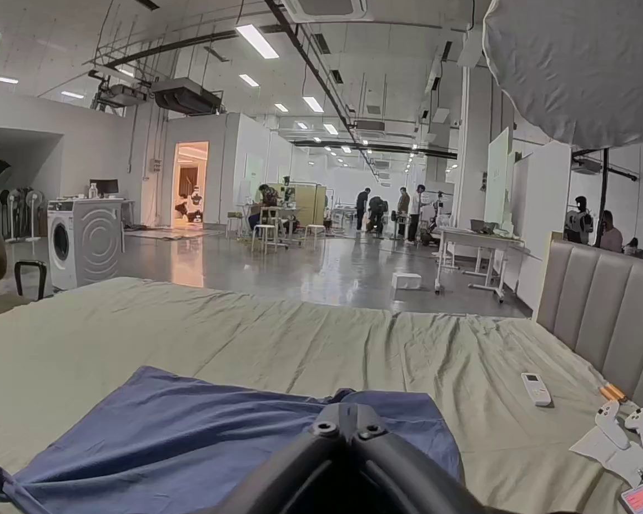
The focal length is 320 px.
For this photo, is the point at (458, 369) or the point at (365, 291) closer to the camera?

point at (458, 369)

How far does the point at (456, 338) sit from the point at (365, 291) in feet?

8

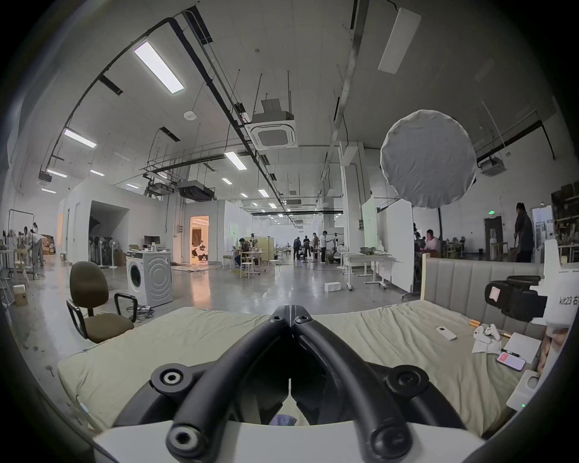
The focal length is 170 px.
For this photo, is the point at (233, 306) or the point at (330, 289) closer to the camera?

point at (233, 306)

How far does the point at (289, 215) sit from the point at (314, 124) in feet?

14

